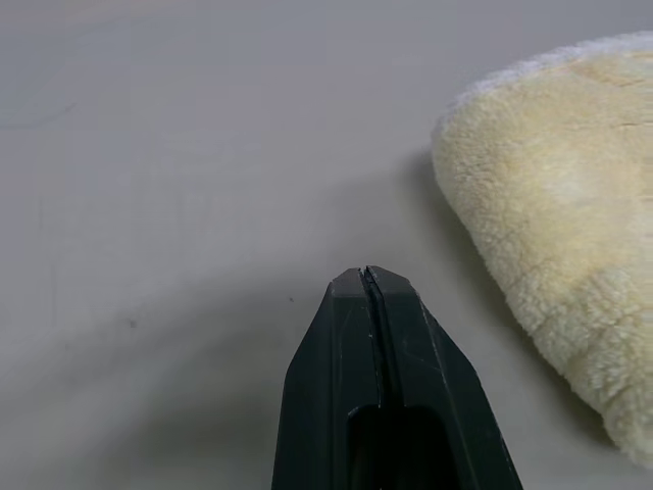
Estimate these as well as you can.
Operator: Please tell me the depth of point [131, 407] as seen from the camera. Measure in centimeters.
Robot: Approximately 11 centimeters.
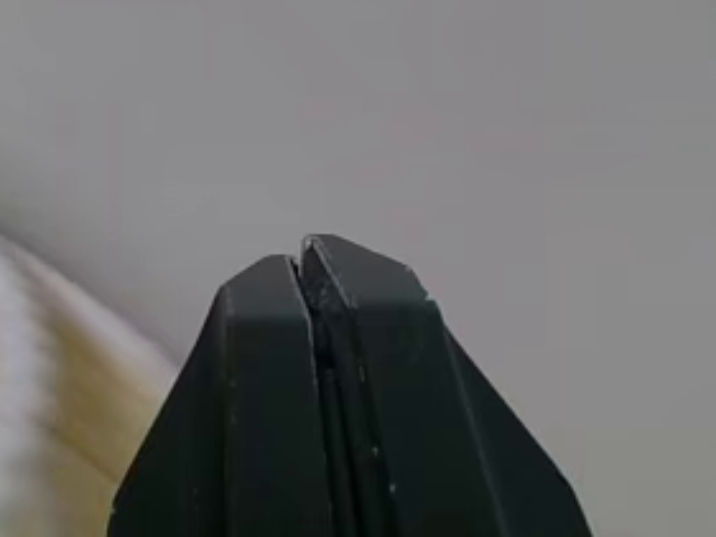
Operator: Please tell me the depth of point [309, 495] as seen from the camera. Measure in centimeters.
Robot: Approximately 6 centimeters.
